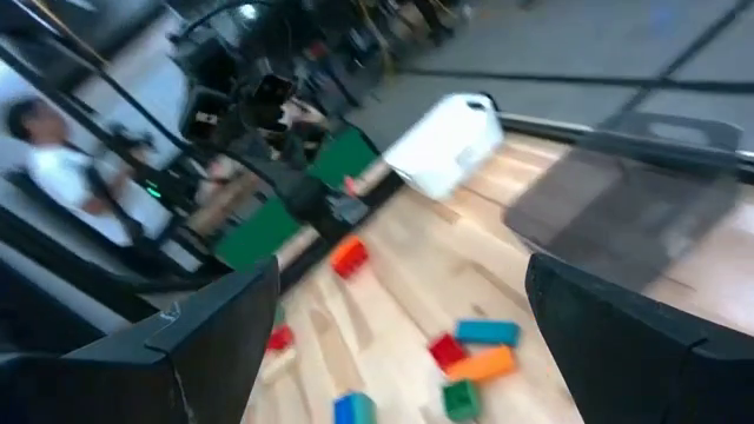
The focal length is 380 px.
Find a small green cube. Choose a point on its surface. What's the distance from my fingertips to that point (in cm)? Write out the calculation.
Where the fingertips would meet: at (413, 276), depth ≈ 10.9 cm
Small green cube: at (462, 402), depth ≈ 35.9 cm
Ahead = object depth − fingertip depth = 35.9 − 10.9 = 25.0 cm
Right of the fingertips ≈ 7.1 cm
Down from the fingertips ≈ 16.2 cm
Total distance = √(ahead² + right² + down²) = √(25.0² + 7.1² + 16.2²) = 30.6 cm
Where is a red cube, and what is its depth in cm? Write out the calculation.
Location: (445, 349)
Edges: (438, 338), (454, 363)
Apparent size = √((454 − 438)² + (363 − 338)²) = 30 px
Physical size ≈ 3.1 cm
Distance = focal length × physical size ÷ apparent size = 380 × 3.1 ÷ 30 = 39.3 cm
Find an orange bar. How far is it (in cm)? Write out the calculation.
Location: (490, 364)
Edges: (448, 377), (513, 355)
Apparent size = √((513 − 448)² + (377 − 355)²) = 69 px
Physical size ≈ 6.8 cm
Distance = focal length × physical size ÷ apparent size = 380 × 6.8 ÷ 69 = 37.4 cm
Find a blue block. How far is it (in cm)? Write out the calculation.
Location: (483, 331)
Edges: (456, 329), (519, 335)
Apparent size = √((519 − 456)² + (335 − 329)²) = 63 px
Physical size ≈ 6.6 cm
Distance = focal length × physical size ÷ apparent size = 380 × 6.6 ÷ 63 = 39.8 cm
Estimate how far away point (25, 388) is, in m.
0.036
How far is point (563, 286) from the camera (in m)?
0.089
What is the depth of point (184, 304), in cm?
7.4
